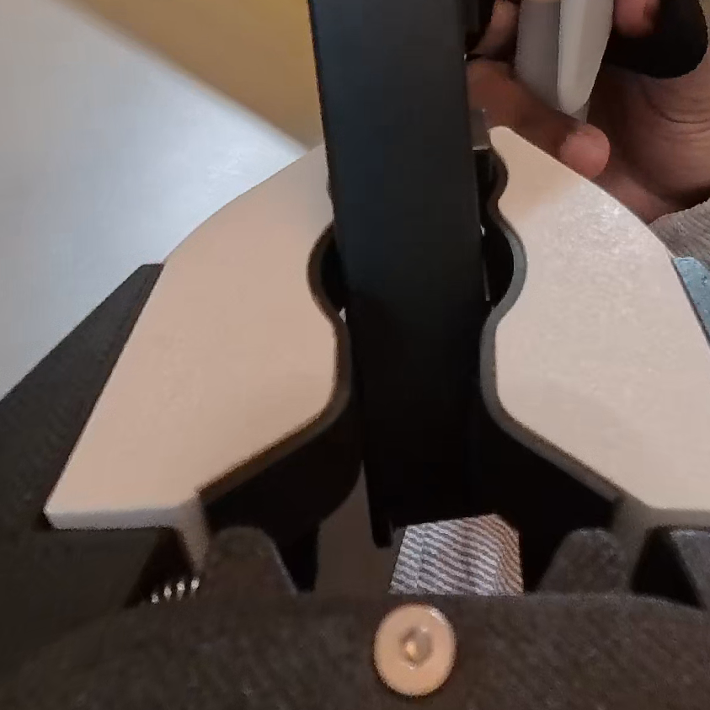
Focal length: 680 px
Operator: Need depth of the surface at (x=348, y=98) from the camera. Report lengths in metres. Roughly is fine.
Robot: 0.08 m
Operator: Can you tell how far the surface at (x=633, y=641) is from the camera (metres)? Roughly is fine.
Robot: 0.06 m
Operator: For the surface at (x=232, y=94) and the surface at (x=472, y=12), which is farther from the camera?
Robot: The surface at (x=232, y=94)
